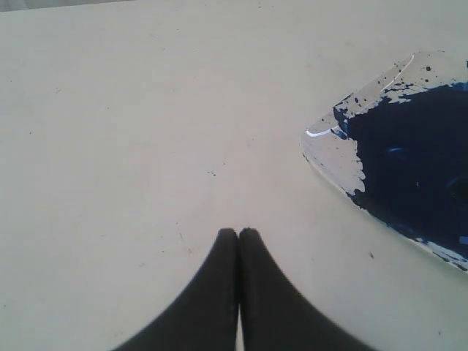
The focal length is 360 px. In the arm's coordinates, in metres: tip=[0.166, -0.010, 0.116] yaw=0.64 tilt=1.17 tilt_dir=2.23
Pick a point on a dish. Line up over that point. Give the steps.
Dish: pixel (325, 150)
Spot straight below the gripper: below the image
Error right in the image ~ 0.072 m
Error up in the image ~ 0.166 m
Image right, in the arm's axes = (cos(yaw), sin(yaw)) = (cos(0.64), sin(0.64)) = (0.802, 0.597)
Image up, in the arm's axes = (-sin(yaw), cos(yaw)) = (-0.597, 0.802)
Move = error right * image right + error up * image up = 0.072 * (0.802, 0.597) + 0.166 * (-0.597, 0.802) = (-0.041, 0.176) m
New position = tip + move = (0.166, -0.010) + (-0.041, 0.176) = (0.125, 0.166) m
Length of the move = sqrt((-0.041)**2 + 0.176**2) = 0.181 m
Lined up before the move (within 0.02 m)? 0.181 >= 0.02, so no
